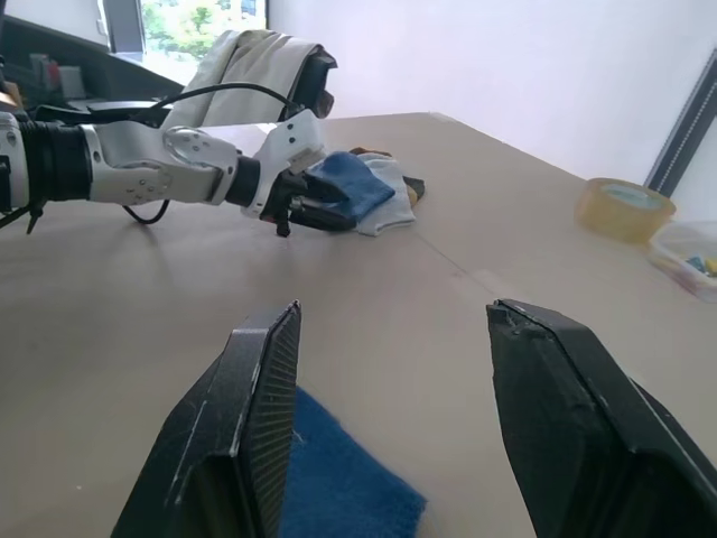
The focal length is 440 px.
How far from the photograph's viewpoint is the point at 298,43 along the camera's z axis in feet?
3.556

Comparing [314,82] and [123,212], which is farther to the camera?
[314,82]

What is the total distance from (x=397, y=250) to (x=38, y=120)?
32.8 centimetres

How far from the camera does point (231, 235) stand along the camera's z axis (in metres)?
0.456

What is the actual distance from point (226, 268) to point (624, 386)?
1.240 ft

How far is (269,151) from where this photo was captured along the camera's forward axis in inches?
15.76

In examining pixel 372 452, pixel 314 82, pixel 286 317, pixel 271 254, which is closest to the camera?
pixel 286 317

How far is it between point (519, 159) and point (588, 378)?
78.3 centimetres

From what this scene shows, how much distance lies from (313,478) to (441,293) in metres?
0.223

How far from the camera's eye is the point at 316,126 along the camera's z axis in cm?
38.8

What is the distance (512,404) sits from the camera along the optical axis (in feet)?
0.277

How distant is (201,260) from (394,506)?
0.277m

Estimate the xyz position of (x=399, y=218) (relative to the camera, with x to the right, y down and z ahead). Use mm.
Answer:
(54, -60, 509)

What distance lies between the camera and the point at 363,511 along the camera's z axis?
232mm

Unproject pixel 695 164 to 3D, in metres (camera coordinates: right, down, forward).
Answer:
(0.620, -0.192, 0.784)

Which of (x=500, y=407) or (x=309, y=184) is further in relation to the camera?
(x=309, y=184)

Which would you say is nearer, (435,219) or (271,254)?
(271,254)

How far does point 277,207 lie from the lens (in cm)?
42.0

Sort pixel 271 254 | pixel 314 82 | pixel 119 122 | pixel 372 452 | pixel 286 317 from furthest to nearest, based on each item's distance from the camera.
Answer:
pixel 314 82 → pixel 271 254 → pixel 119 122 → pixel 372 452 → pixel 286 317

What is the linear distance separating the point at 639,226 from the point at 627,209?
0.088 feet

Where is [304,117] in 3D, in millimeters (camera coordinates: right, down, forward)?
(-43, -136, 390)

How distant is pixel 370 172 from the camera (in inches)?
22.12

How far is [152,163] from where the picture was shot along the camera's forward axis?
0.340 meters
